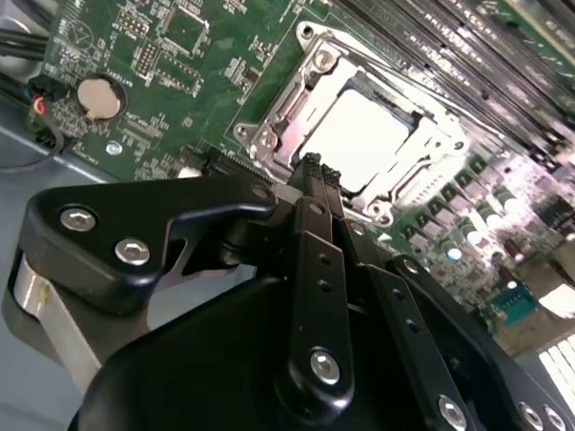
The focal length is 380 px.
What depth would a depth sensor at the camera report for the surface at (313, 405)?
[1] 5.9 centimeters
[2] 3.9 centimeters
[1]
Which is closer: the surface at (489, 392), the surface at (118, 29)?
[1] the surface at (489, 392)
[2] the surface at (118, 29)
[1]
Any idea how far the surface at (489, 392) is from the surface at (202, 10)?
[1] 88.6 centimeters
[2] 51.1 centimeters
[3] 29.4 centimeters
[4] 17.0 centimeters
[4]
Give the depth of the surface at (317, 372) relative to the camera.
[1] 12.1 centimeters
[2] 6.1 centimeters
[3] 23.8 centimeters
[2]
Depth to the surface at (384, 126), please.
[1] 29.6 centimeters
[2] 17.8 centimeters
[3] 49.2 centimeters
[2]
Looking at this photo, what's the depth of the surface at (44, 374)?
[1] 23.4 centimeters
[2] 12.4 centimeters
[2]
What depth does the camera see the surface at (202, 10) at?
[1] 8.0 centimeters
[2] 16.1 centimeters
[2]
